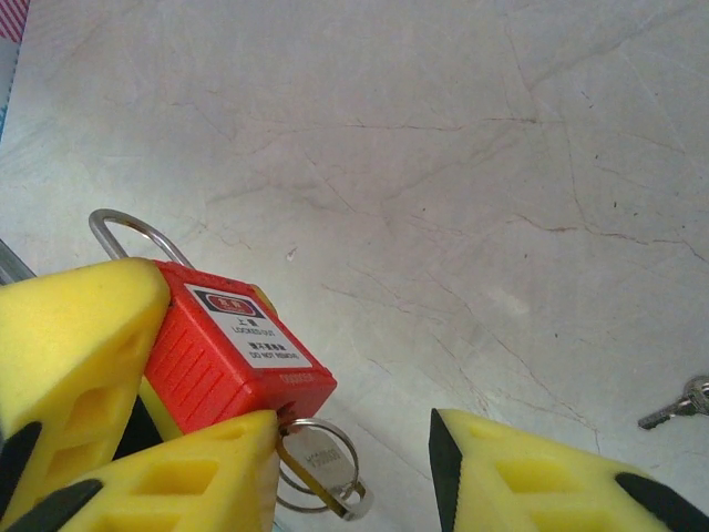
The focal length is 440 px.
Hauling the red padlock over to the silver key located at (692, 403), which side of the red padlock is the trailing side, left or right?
left

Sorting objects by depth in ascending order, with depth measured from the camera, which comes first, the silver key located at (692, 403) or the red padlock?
the red padlock

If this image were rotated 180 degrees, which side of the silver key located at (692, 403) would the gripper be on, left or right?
right

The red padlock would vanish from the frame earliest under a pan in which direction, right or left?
right

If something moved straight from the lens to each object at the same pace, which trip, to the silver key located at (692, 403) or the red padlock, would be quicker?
the red padlock

